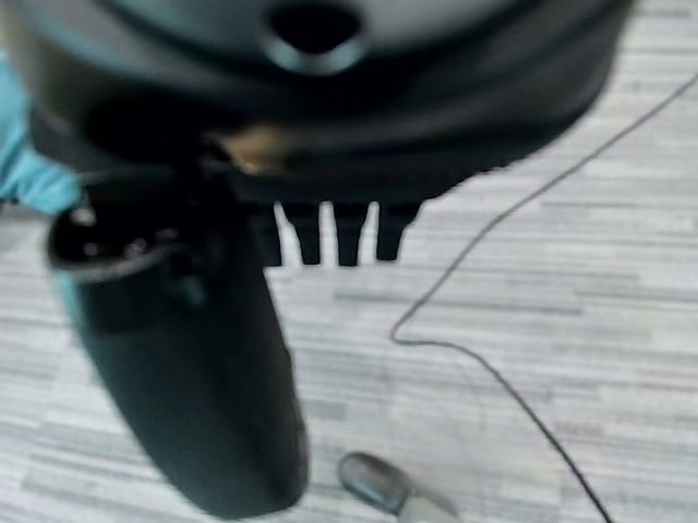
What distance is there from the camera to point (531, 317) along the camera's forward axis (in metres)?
0.638

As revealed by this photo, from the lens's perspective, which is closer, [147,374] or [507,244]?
[147,374]

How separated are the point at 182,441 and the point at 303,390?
625 mm

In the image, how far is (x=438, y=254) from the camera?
27.35 inches

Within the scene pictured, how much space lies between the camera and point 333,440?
0.626 metres

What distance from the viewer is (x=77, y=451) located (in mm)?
703

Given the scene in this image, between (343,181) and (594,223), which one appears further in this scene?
(594,223)

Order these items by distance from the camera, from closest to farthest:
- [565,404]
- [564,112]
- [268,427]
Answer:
[564,112] < [268,427] < [565,404]

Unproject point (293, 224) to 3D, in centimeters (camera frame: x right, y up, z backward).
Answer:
(-1.9, 1.7, -11.6)

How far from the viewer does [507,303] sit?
653mm

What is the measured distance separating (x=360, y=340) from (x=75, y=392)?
2.177 feet

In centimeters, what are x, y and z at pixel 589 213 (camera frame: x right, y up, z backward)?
(49.1, 12.2, -66.9)

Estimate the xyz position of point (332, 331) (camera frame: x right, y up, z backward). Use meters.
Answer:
(-0.033, -0.124, -0.691)

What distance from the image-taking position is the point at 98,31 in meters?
0.040

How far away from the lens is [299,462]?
10.5 centimetres

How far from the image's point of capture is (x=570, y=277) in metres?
0.644

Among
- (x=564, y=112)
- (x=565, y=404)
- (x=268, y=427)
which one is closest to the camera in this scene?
(x=564, y=112)

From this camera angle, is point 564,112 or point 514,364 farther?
point 514,364

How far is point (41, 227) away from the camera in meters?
0.919

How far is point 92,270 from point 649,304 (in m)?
0.816

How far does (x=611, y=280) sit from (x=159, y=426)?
77.7 centimetres

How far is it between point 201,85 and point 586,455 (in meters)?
0.747

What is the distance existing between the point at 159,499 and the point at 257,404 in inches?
30.44
